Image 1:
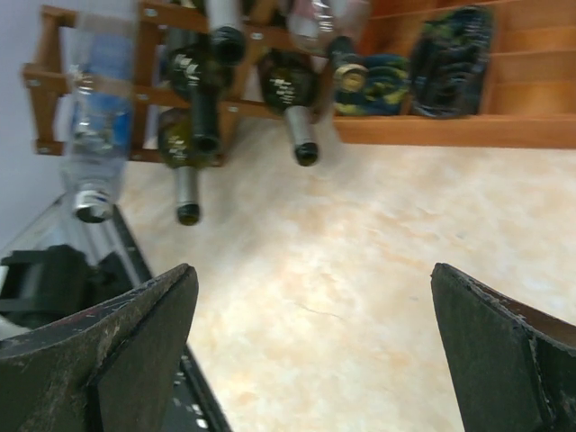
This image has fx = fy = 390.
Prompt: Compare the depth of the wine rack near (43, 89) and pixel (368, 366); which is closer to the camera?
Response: pixel (368, 366)

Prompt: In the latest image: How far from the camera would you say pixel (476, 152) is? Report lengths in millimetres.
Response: 415

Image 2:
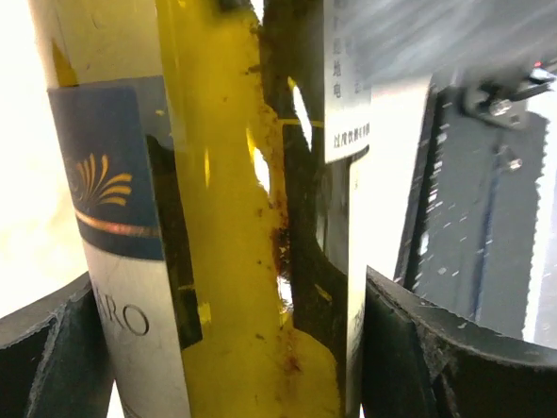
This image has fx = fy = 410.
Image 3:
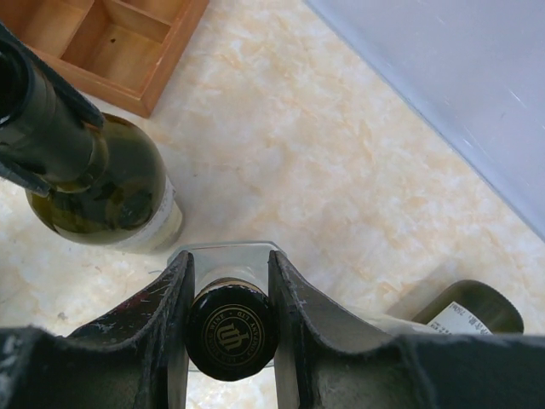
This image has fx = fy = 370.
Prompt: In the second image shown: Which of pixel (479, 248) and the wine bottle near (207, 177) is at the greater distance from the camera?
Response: pixel (479, 248)

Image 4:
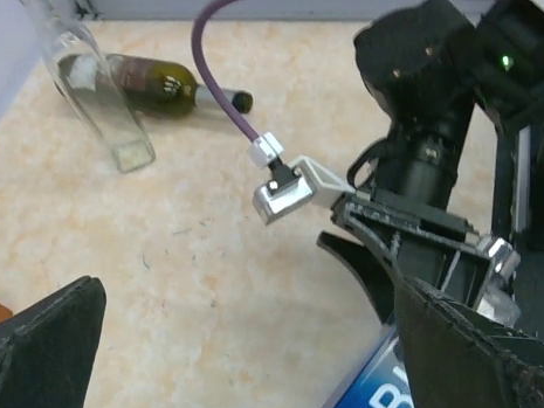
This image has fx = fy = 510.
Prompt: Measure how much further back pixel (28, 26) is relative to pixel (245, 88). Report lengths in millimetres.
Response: 122

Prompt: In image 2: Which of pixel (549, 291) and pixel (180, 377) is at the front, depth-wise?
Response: pixel (180, 377)

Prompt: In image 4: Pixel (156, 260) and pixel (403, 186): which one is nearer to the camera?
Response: pixel (403, 186)

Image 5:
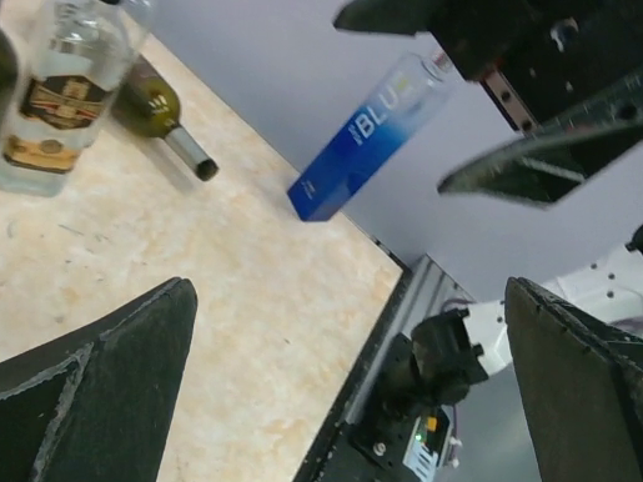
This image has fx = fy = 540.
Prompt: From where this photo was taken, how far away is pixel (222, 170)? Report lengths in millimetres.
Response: 756

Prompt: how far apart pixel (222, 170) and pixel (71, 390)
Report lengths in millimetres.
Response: 688

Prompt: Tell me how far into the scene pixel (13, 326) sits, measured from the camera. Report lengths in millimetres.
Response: 470

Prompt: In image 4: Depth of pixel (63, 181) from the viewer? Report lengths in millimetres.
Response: 669

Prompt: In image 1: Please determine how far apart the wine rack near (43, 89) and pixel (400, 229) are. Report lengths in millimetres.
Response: 414

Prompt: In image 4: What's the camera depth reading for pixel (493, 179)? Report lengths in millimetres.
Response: 559

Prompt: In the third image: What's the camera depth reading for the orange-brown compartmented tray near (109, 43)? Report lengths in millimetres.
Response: 399

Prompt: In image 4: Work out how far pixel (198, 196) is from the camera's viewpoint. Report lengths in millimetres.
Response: 616

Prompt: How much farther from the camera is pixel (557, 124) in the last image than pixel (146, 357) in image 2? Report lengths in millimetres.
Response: 130

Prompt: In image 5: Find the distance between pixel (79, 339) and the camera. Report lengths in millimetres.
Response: 102

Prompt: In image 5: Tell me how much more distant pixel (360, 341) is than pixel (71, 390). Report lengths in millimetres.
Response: 622

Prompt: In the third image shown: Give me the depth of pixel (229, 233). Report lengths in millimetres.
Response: 389

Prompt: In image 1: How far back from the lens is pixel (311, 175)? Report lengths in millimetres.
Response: 505

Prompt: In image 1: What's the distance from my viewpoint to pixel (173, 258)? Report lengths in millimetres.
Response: 549

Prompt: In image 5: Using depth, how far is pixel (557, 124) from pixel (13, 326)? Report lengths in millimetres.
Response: 456

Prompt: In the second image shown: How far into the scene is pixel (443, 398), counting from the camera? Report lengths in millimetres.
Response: 75

